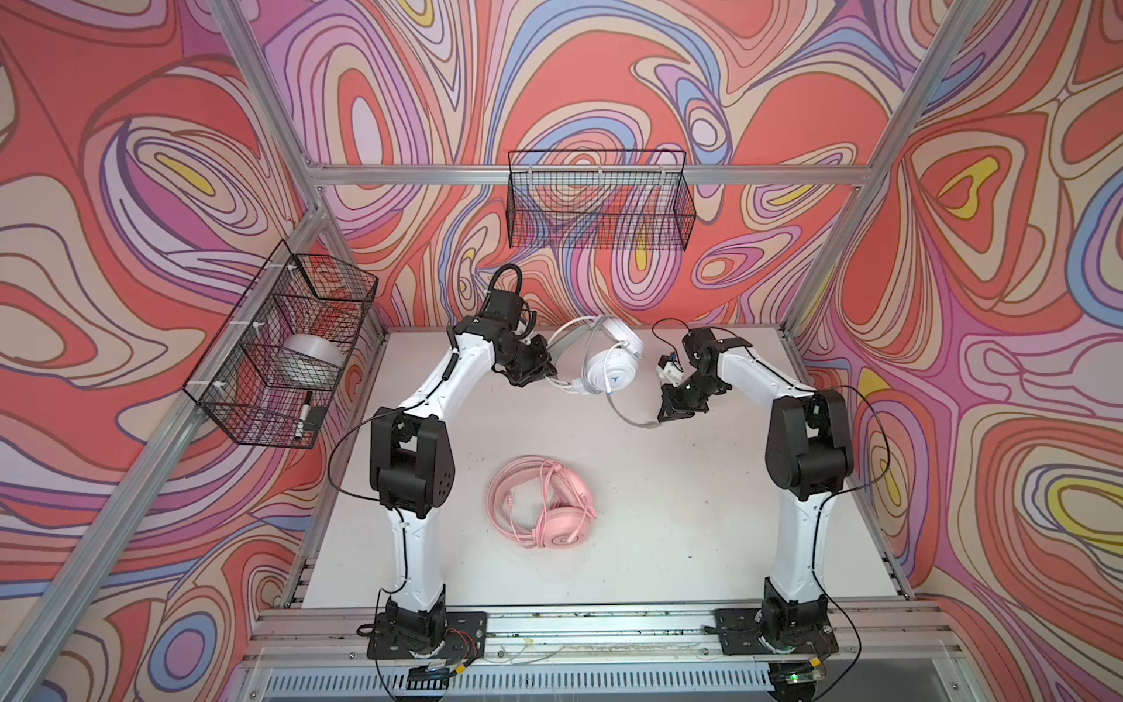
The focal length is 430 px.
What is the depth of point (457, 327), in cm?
68.3
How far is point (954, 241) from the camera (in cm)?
74.5
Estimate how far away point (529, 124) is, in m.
0.88
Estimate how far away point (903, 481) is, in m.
0.85
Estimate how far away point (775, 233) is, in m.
1.08
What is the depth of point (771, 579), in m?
0.68
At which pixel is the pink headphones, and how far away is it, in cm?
(568, 517), 79.4 cm
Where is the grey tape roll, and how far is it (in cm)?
(323, 350), 75.1 cm
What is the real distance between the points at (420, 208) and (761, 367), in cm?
81.7
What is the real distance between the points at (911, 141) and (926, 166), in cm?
8.8
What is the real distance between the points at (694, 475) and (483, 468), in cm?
47.0
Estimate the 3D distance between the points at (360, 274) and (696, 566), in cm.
87.9
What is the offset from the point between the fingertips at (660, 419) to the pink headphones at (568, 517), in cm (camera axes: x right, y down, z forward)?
-21.2, 15.9, -19.3
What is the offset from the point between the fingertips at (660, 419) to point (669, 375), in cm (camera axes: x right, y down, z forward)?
1.3, -10.3, -3.5
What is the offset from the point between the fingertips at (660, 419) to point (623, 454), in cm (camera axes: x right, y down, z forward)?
-8.5, 7.9, -0.4
